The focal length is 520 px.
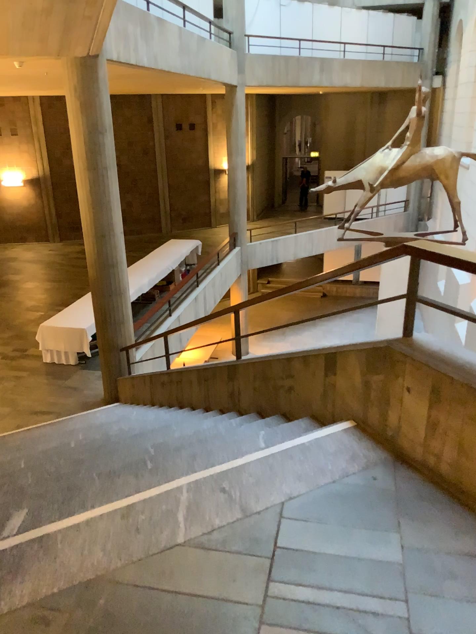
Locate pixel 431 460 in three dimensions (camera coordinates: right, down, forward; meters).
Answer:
(0.84, 0.65, 2.26)

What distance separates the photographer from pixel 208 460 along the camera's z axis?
101 inches

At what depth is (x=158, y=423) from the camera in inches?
160

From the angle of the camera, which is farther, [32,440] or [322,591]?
[32,440]

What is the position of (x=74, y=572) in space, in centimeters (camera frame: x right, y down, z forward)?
(-57, 92, 184)

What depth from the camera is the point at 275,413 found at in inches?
136

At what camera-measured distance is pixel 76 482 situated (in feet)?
9.24

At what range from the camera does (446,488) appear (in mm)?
2182

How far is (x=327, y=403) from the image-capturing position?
2.92 meters

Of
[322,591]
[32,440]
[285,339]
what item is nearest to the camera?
[322,591]

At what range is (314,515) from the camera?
2082mm

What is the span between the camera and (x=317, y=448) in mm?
2494

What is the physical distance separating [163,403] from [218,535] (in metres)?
2.95

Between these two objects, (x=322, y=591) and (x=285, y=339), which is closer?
(x=322, y=591)

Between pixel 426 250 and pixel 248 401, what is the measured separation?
77.3 inches

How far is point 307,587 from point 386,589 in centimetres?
26

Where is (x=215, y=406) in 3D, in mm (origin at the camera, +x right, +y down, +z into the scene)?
(-173, 781, 4246)

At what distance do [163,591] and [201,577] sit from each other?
0.13 metres

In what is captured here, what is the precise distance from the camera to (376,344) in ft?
8.07

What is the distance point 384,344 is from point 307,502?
79 centimetres

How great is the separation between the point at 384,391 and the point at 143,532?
1236mm

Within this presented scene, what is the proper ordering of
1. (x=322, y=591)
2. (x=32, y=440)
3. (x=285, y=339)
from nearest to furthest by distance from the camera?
1. (x=322, y=591)
2. (x=285, y=339)
3. (x=32, y=440)
